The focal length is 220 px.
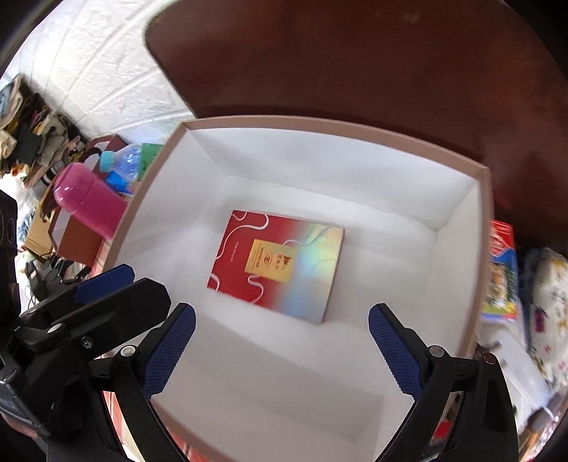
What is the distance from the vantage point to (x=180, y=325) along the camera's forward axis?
0.088 m

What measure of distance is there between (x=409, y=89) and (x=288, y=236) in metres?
0.180

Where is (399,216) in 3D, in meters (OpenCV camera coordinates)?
(0.128, -0.026, 0.214)

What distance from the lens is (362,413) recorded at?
165mm

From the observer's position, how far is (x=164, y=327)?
0.259 ft

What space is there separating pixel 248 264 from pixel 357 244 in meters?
0.118

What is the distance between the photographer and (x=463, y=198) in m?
0.137

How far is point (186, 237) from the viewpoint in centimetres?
26.6

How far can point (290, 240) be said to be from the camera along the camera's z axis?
23.1 centimetres

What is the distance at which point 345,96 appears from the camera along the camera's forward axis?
0.408ft

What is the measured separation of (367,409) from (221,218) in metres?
0.285

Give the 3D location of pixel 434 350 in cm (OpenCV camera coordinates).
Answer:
(5.8, 4.2, 6.1)

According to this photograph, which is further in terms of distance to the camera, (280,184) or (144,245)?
(280,184)

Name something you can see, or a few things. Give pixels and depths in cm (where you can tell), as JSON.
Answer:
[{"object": "colourful packet", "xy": [501, 270]}, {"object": "container", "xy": [355, 156], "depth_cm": 16.5}]

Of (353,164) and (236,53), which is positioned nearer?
(236,53)

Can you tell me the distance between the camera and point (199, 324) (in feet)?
0.798

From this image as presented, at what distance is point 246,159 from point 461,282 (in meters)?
0.244

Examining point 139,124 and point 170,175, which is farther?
point 139,124
